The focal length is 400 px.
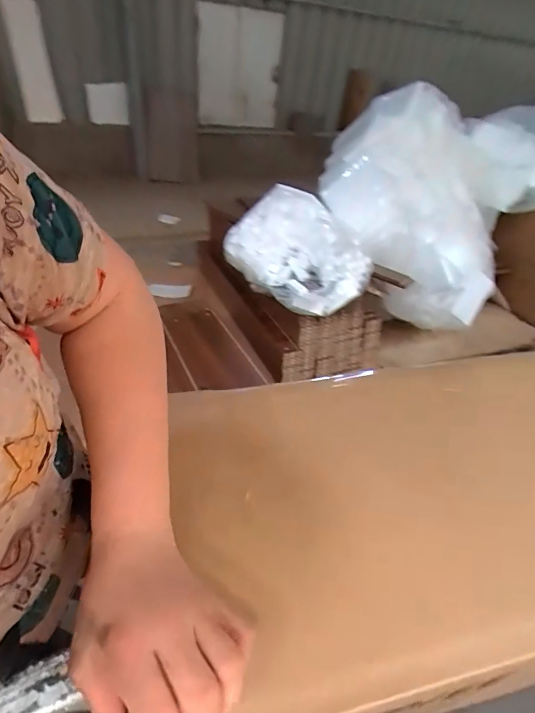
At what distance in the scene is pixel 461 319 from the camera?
199.2 centimetres

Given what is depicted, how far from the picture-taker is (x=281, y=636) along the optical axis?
273 millimetres

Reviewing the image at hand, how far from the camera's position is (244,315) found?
80.21 inches

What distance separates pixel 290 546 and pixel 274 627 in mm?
60

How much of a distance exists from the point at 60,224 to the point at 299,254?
1.435 meters

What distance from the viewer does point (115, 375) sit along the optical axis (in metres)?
0.320

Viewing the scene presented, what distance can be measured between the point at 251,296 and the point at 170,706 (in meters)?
1.791

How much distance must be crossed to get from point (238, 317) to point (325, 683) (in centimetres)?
188.3

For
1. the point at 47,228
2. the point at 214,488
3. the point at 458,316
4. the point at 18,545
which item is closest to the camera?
the point at 47,228

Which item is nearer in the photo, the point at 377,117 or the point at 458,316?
the point at 377,117

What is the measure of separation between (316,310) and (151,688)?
1.327 metres

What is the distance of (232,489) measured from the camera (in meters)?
0.357

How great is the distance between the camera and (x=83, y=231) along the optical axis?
0.938 feet

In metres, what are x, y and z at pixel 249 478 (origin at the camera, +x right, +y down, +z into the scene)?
(-0.016, 0.111, 0.367)

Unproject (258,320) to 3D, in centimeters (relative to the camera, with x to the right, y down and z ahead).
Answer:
(-4.1, -16.7, 188.9)

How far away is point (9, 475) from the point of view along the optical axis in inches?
8.40

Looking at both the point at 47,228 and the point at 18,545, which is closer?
the point at 47,228

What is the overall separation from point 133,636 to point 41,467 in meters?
0.107

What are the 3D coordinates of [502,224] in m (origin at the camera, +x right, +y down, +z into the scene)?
(1.209, -0.681, 2.074)

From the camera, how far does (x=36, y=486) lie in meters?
0.239

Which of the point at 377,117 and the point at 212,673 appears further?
the point at 377,117

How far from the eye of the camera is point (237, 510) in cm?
34.3

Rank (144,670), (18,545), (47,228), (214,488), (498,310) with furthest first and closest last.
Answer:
(498,310) > (214,488) > (18,545) > (47,228) > (144,670)
